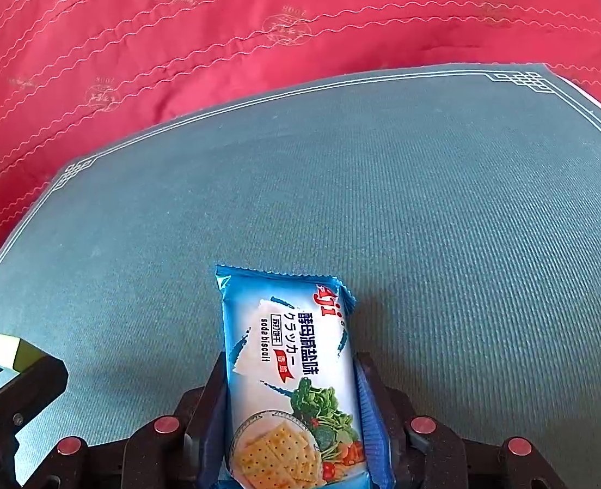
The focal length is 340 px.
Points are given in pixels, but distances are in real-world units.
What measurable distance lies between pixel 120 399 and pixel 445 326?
0.523 ft

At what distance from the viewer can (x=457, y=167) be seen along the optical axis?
8.07 inches

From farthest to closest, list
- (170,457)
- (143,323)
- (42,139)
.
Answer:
(42,139)
(143,323)
(170,457)

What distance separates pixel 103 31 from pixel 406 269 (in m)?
0.557

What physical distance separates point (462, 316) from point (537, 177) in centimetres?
12.6

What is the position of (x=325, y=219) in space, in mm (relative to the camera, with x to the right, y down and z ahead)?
(15, -14, 198)

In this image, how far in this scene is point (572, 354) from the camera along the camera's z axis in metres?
0.101

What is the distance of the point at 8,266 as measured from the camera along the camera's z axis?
29.6 cm

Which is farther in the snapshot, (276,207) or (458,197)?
(276,207)

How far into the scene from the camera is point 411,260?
16.1 cm

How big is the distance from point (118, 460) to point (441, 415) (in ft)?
0.351

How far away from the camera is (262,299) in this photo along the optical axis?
12.1cm

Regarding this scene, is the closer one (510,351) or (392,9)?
(510,351)

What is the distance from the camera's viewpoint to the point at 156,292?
19.0 centimetres

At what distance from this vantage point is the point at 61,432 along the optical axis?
0.130 metres

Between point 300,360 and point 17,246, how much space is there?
17.16 inches

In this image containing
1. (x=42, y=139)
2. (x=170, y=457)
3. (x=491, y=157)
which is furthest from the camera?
(x=42, y=139)

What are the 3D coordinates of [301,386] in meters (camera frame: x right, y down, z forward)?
(0.001, 0.044, 0.099)

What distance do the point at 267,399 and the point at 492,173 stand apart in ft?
0.635

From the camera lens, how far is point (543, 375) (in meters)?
0.101

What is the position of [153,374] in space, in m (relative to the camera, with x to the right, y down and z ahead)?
(-0.073, 0.064, 0.147)

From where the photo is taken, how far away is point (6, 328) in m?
0.211

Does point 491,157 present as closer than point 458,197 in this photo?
No
